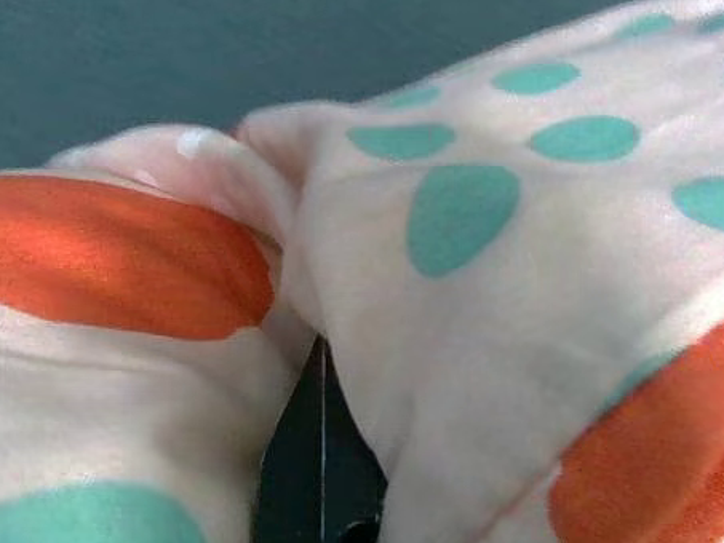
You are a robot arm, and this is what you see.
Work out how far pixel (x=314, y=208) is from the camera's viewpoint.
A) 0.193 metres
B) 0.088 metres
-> B)
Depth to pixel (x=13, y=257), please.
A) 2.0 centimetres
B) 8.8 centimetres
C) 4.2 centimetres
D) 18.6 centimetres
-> B)
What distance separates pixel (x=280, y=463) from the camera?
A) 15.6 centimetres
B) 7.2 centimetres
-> B)
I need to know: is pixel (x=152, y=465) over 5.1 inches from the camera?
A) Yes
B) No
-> B)
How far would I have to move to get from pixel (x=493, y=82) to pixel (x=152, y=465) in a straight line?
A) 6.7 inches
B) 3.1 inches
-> B)
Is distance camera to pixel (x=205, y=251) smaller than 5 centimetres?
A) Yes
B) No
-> B)
